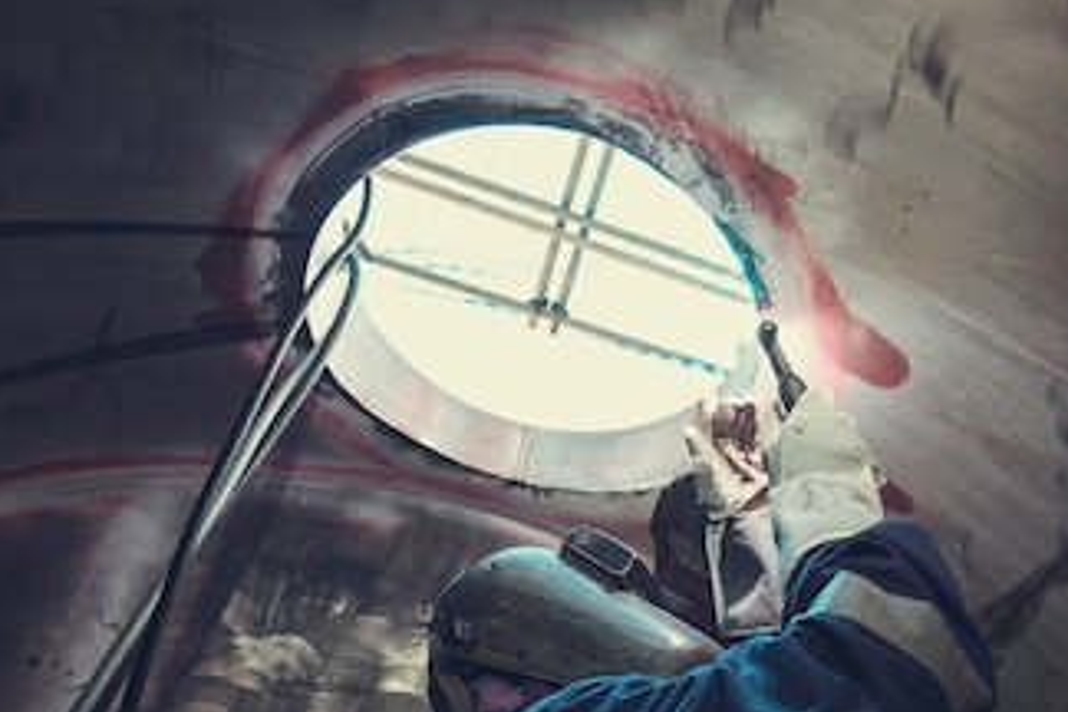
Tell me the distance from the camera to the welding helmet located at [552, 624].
Maybe 1.26 metres.
